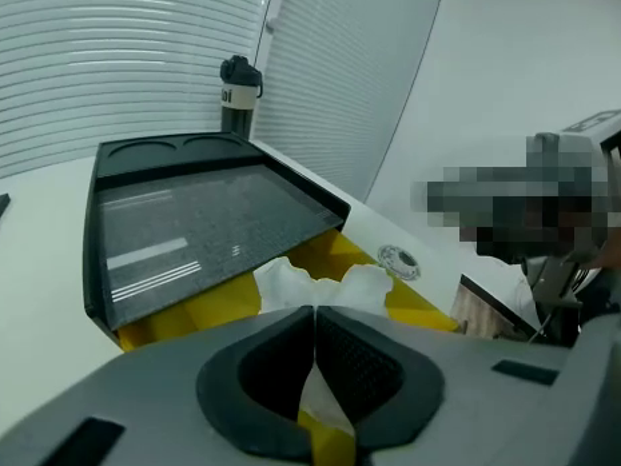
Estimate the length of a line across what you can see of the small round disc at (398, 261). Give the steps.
True size: about 6.6 cm
Edges: (380, 247), (419, 276)
Size in pixels = sqrt((419 - 380)^2 + (276 - 247)^2) = 49 px
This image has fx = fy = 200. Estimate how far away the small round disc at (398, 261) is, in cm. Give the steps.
Distance = focal length * true size / size in pixels = 200 * 6.6 / 49 = 26.9 cm
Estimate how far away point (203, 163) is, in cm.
20.5
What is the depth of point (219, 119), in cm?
47.2
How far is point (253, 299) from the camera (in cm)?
16.3
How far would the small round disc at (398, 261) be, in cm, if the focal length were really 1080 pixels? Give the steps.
Distance = focal length * true size / size in pixels = 1080 * 6.6 / 49 = 145.5 cm
